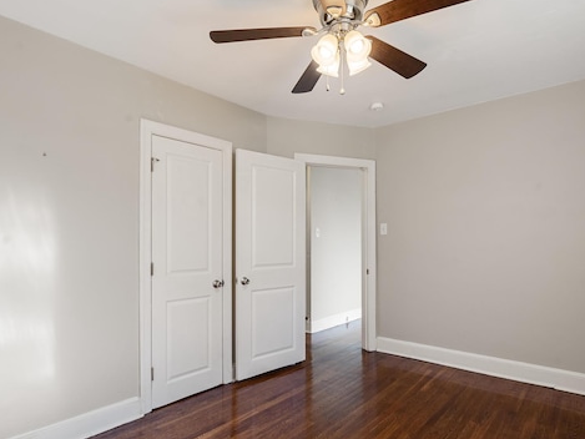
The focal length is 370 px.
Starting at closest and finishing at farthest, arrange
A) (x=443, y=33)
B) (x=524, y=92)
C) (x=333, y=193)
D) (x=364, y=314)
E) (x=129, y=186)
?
1. (x=443, y=33)
2. (x=129, y=186)
3. (x=524, y=92)
4. (x=364, y=314)
5. (x=333, y=193)

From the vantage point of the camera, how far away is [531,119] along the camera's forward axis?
317cm

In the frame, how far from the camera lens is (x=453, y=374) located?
3.31 m

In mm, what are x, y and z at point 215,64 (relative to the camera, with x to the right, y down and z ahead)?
(-546, -1100, 2727)

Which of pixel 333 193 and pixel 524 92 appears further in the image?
pixel 333 193

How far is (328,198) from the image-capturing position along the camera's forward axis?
537 centimetres

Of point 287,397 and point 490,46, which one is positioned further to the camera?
point 287,397

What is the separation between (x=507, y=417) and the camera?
8.14 feet

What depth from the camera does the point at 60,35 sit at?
7.95 feet

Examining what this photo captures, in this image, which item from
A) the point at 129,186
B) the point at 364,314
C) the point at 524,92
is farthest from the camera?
the point at 364,314

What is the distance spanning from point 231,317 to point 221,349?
289 millimetres

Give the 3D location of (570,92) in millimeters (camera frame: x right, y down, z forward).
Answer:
(2271, -1027, 2985)

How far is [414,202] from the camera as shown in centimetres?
390

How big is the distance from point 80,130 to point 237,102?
1401mm

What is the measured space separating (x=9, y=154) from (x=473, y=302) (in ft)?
12.3

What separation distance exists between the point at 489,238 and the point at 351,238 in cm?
252

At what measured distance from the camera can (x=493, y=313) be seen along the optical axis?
3.30 metres

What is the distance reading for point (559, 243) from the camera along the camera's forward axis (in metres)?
2.98

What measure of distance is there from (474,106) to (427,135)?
1.66 ft

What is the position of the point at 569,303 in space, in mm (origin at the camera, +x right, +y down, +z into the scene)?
(2278, 694, 2908)

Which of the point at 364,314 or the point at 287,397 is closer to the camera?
the point at 287,397

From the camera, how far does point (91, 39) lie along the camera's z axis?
2.46m

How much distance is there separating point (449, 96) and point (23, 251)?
343 cm
